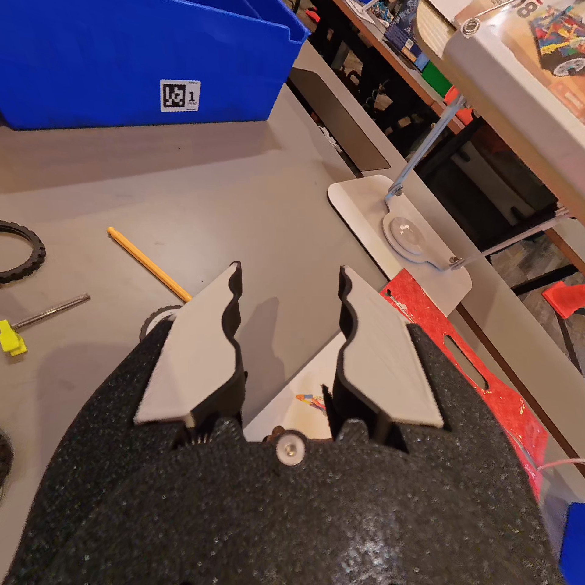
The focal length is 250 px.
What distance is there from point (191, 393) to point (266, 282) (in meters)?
0.166

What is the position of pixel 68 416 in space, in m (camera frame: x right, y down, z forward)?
(-0.125, 0.069, 0.137)

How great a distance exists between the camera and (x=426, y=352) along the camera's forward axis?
0.079 meters

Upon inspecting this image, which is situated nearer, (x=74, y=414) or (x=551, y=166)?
(x=74, y=414)

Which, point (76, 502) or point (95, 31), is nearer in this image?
point (76, 502)

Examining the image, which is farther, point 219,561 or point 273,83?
point 273,83

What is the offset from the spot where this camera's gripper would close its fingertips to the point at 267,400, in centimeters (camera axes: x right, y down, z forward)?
(-1.9, 9.5, 3.1)

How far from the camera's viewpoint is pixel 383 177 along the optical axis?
0.404 meters

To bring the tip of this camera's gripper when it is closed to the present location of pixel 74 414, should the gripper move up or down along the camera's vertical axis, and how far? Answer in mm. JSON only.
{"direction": "down", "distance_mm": 84}

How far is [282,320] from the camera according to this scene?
21.8 centimetres

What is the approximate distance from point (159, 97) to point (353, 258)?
252 millimetres

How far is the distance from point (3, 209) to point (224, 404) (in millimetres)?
222

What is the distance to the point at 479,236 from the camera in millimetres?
1128

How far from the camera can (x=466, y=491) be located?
0.159 feet

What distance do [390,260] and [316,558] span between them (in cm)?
31.1

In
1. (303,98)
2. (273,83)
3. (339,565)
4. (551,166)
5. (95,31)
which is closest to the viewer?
(339,565)

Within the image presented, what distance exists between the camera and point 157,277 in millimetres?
188

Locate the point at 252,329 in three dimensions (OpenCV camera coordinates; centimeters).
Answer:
(-3.3, 3.1, 20.3)

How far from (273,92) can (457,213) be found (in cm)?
117.3

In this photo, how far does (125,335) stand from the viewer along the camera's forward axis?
16.5 cm

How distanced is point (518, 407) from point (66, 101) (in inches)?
20.79

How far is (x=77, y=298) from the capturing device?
16.0 centimetres

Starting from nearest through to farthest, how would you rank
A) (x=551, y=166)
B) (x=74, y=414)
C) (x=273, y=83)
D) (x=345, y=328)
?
(x=345, y=328) → (x=74, y=414) → (x=551, y=166) → (x=273, y=83)

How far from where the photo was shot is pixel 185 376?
0.232 feet

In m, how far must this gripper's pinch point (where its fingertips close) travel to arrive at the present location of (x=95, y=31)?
0.215

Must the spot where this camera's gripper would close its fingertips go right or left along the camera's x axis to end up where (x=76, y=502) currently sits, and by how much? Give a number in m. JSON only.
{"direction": "left", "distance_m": 0.042}

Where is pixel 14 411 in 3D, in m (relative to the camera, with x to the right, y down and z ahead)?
(-0.146, 0.062, 0.129)
